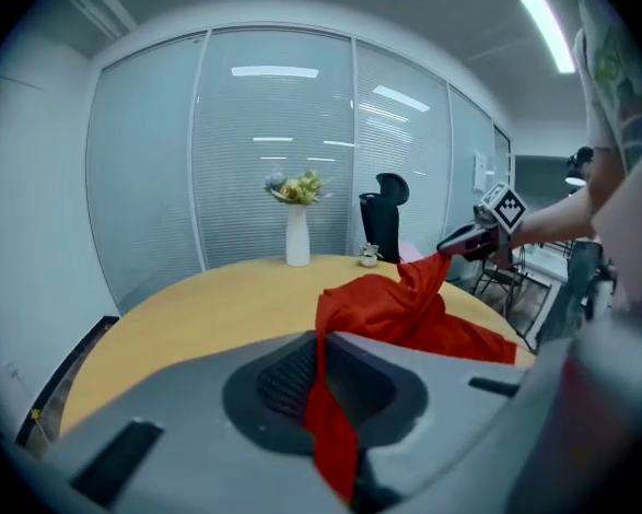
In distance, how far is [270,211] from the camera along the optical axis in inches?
40.84

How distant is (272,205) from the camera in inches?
40.41

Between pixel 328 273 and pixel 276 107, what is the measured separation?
108.6 centimetres

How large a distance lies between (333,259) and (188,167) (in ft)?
3.482

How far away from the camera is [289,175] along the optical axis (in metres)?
0.988

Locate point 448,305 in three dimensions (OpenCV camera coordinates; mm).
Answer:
(349, 137, 378)

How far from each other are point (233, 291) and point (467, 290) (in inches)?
91.66

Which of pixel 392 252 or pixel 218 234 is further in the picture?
pixel 218 234

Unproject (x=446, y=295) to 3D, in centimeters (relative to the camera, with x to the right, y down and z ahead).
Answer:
(37.8, 12.1, 42.2)

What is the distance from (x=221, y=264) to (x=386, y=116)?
1658mm

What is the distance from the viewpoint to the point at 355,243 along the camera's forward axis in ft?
4.149

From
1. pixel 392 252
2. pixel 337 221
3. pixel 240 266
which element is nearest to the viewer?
pixel 240 266

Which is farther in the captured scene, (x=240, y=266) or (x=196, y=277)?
(x=240, y=266)

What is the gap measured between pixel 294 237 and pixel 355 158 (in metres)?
0.835

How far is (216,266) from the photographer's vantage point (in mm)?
1061

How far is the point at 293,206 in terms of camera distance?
56.6 cm

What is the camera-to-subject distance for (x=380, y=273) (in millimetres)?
581

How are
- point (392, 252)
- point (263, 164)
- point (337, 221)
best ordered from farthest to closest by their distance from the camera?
point (337, 221)
point (263, 164)
point (392, 252)

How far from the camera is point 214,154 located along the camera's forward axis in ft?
2.689

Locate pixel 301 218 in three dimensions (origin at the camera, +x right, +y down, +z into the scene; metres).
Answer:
(-0.072, -0.143, 0.591)

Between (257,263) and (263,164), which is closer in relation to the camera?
(257,263)

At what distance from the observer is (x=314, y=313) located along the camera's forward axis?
1.229 ft

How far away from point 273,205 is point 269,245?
279 millimetres
